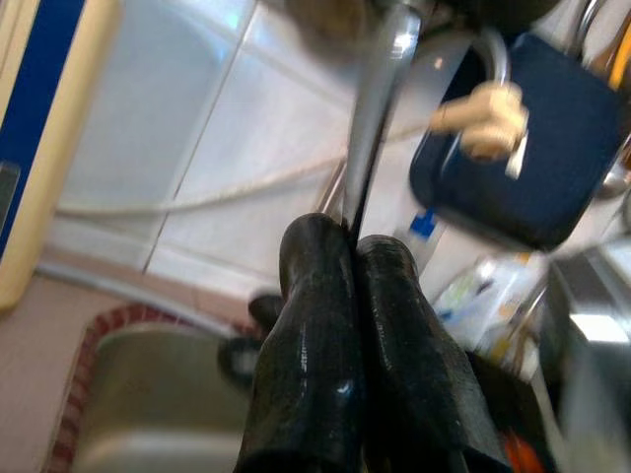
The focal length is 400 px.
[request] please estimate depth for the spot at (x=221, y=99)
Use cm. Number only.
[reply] 42.9
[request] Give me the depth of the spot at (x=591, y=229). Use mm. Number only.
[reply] 689
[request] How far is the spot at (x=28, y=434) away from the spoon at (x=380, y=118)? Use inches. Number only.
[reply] 10.4
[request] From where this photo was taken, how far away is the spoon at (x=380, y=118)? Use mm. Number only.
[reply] 79
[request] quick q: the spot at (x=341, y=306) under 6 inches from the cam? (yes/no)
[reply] yes
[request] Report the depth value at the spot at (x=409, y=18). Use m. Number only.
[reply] 0.074
